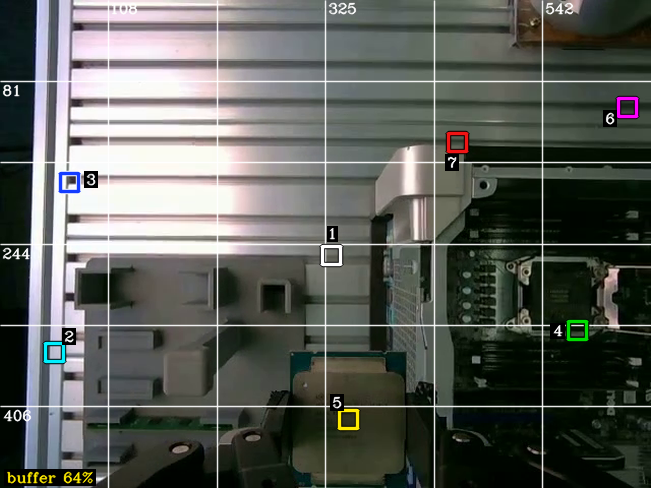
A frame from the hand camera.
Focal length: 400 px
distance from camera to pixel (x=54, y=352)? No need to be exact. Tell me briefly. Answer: The depth of pixel (x=54, y=352) is 0.40 m.
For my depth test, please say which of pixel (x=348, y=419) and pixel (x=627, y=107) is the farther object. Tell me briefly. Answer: Checking pixel (x=348, y=419) against pixel (x=627, y=107), the farther from the camera turns out to be pixel (x=627, y=107).
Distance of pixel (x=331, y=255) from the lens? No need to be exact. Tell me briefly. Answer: Measured from the camera, pixel (x=331, y=255) is 0.40 m away.
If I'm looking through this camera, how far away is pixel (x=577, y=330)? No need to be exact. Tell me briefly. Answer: The camera sees pixel (x=577, y=330) at a depth of 0.38 m.
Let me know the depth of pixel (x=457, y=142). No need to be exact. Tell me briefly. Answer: The distance between the lens and pixel (x=457, y=142) is 0.41 m.
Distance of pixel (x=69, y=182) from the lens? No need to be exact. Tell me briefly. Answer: The distance from the camera to pixel (x=69, y=182) is 0.41 m.
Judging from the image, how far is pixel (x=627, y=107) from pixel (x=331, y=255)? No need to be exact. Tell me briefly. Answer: The vector from pixel (x=627, y=107) to pixel (x=331, y=255) has a length of 0.34 m.
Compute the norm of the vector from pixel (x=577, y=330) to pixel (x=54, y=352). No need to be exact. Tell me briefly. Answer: The estimated distance from pixel (x=54, y=352) to pixel (x=577, y=330) is 0.51 m.
